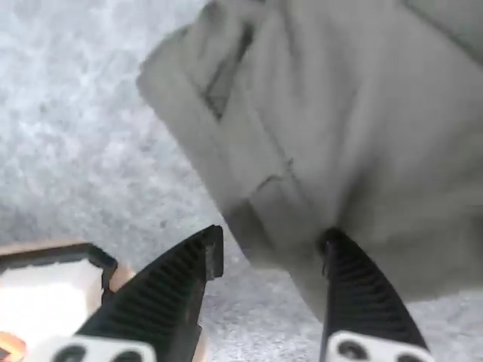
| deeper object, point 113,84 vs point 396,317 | point 113,84 |
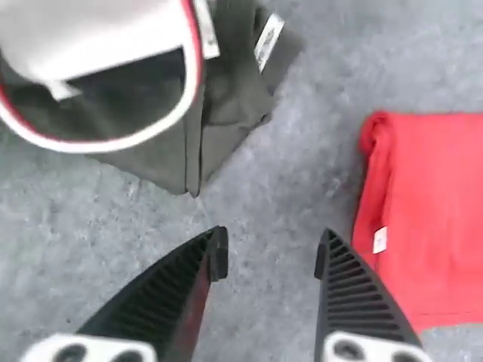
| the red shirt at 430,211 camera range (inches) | 9.2 |
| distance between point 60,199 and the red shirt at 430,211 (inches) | 9.5 |
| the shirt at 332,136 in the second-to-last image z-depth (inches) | 4.3 |
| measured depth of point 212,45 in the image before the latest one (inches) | 3.9 |
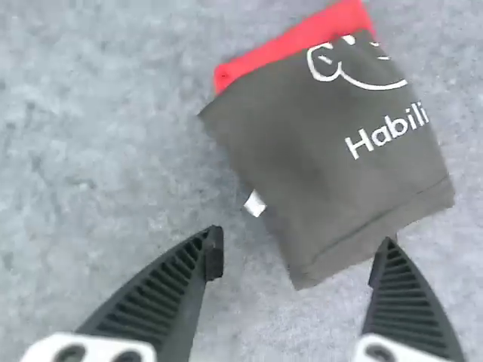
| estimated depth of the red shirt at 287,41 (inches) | 10.5 |
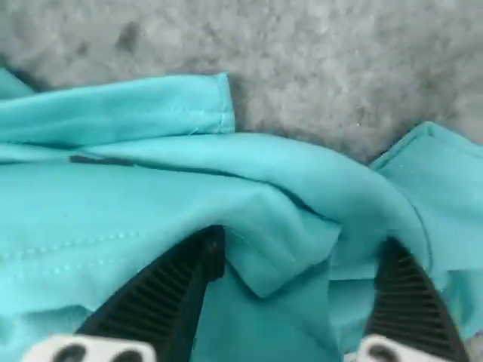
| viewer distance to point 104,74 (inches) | 4.7 |
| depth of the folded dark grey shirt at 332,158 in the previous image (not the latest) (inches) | 10.2 |
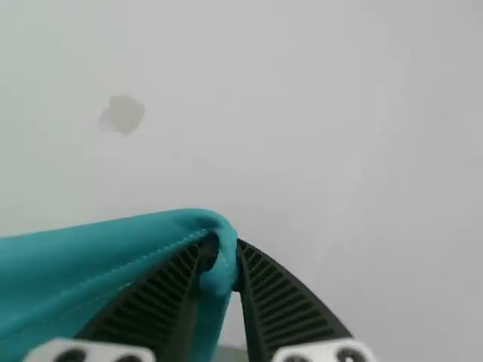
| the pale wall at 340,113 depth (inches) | 23.7 |
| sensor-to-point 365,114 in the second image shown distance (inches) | 10.1 |
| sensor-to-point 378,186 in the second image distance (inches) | 9.1 |
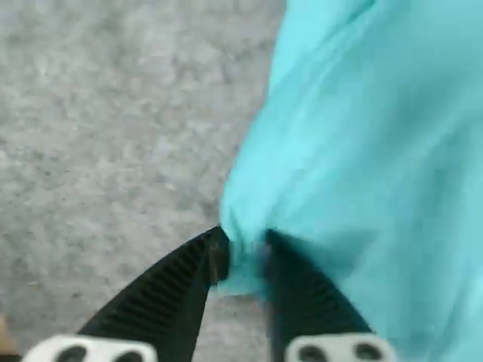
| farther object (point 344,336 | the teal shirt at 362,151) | teal shirt at 362,151 |
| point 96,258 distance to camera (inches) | 5.2 |
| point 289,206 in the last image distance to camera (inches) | 4.4 |
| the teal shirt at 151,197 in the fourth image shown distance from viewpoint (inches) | 4.4 |
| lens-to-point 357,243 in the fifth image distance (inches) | 24.1 |
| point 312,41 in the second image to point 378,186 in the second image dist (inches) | 4.4 |
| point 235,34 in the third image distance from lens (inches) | 11.0 |
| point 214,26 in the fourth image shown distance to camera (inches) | 4.8 |
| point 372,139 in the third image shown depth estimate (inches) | 10.5 |
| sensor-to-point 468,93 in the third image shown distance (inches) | 12.8 |
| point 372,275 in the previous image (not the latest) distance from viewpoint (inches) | 24.0 |
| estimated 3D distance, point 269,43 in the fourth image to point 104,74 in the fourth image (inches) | 2.4 |
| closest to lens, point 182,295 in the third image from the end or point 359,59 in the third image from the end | point 182,295 in the third image from the end |
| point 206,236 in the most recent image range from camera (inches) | 4.7 |
